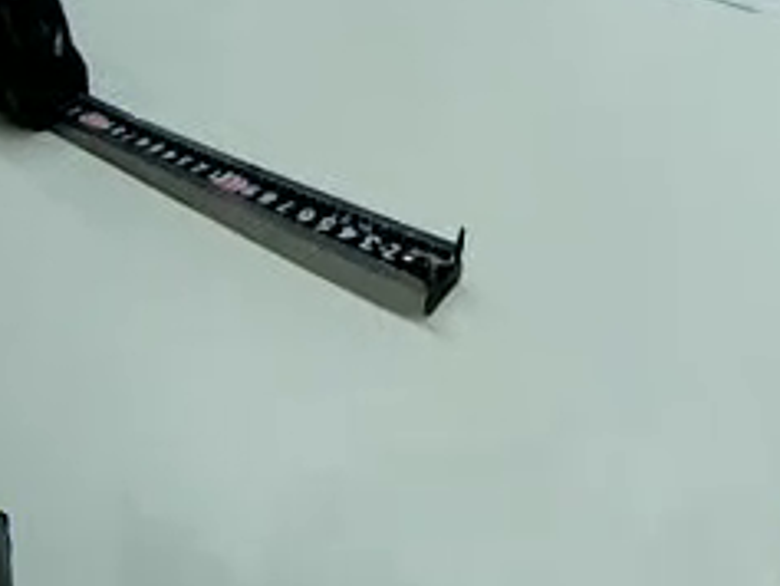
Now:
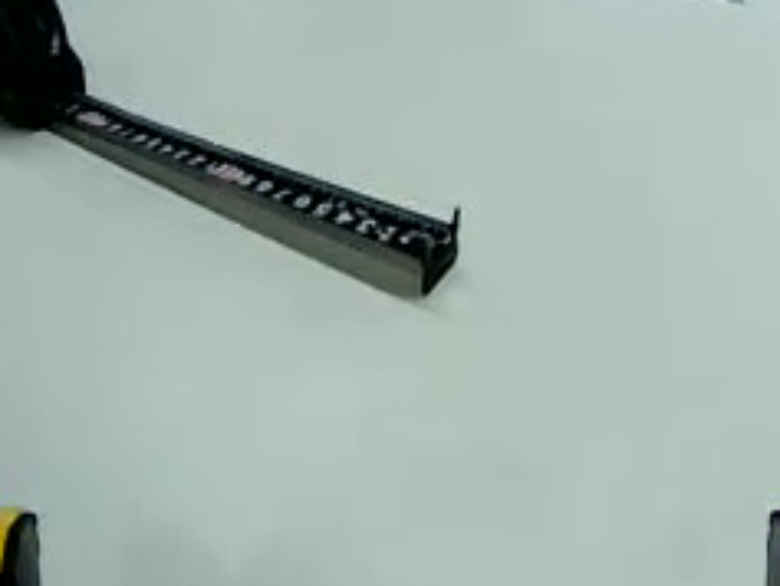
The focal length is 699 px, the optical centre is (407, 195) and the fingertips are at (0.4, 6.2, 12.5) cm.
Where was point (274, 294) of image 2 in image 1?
[276, 307]
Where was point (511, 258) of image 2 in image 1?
[519, 272]
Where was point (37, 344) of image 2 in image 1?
[36, 355]
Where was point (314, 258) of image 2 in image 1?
[317, 273]
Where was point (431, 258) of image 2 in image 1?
[435, 277]
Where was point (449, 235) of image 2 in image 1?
[453, 255]
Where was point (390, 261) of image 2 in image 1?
[393, 279]
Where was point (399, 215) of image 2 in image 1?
[404, 233]
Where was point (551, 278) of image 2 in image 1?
[557, 297]
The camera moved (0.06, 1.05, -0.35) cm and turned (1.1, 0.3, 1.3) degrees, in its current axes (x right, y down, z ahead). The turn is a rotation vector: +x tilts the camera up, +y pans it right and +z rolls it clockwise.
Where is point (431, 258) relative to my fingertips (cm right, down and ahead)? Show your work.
Same point in image 1: (435, 277)
Lens distortion: small
Without the rotation = (435, 277) rotated by (-1.1, -0.3, -1.3) degrees = (433, 290)
Parallax in y = 290 − 258 = 32 px
Pixels from centre = 290 − 195 = 95 px
Depth = (focal length × move down − pixels from centre × move ahead) ÷ parallax = (699 × 1.05 − 95 × (-0.35)) ÷ 32 = (733.95 − (-33.25)) ÷ 32 = 767.2 ÷ 32 = 24.0 cm
Right of the camera = (x − centre x) × depth ÷ focal length = (431 − 407) × 24.0 ÷ 699 = 0.8 cm
Down from the camera = (y − centre y) × depth ÷ focal length = (258 − 195) × 24.0 ÷ 699 = 2.2 cm
From the fingertips = (right, down, depth) − fingertips = (0.8, 2.2, 24.0) − (0.4, 6.2, 12.5) = (0.4, -4.0, 11.5) cm
Between the fingers? no
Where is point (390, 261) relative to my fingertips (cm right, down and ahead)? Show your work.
Same point in image 1: (393, 279)
Lens distortion: small
Without the rotation = (393, 279) rotated by (-1.1, -0.3, -1.3) degrees = (391, 293)
Parallax in y = 293 − 261 = 32 px
Pixels from centre = 293 − 195 = 98 px
Depth = (focal length × move down − pixels from centre × move ahead) ÷ parallax = (699 × 1.05 − 98 × (-0.35)) ÷ 32 = (733.95 − (-34.3)) ÷ 32 = 768.25 ÷ 32 = 24.0 cm
Right of the camera = (x − centre x) × depth ÷ focal length = (390 − 407) × 24.0 ÷ 699 = -0.6 cm
Down from the camera = (y − centre y) × depth ÷ focal length = (261 − 195) × 24.0 ÷ 699 = 2.3 cm
From the fingertips = (right, down, depth) − fingertips = (-0.6, 2.3, 24.0) − (0.4, 6.2, 12.5) = (-1.0, -3.9, 11.5) cm
Between the fingers? no
